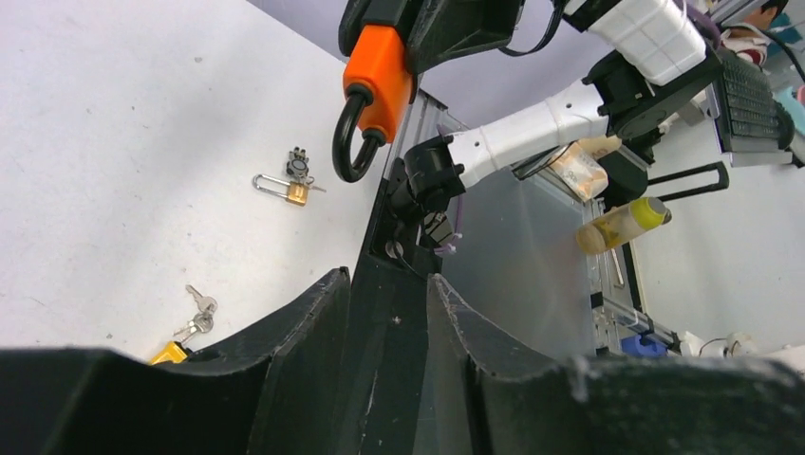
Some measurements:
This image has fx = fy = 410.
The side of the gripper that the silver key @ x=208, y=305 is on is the left.
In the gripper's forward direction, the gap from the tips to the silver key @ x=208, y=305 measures 13.9 cm.
